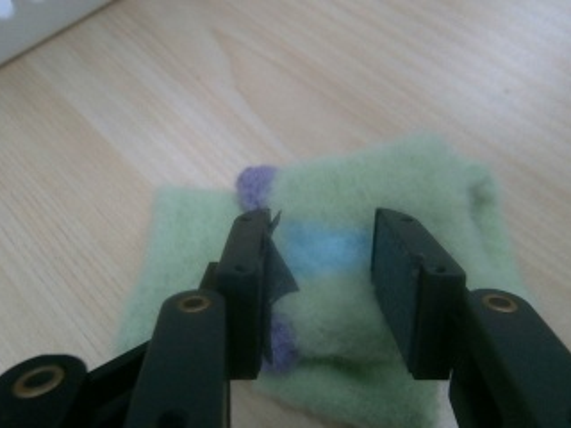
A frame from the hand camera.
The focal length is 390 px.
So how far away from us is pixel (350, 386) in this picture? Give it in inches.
3.7 in
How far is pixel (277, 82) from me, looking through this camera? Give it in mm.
164 mm
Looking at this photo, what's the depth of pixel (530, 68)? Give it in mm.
168 mm
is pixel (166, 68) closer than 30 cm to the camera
yes
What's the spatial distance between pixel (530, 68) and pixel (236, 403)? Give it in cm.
17.8 cm
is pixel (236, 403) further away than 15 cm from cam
no
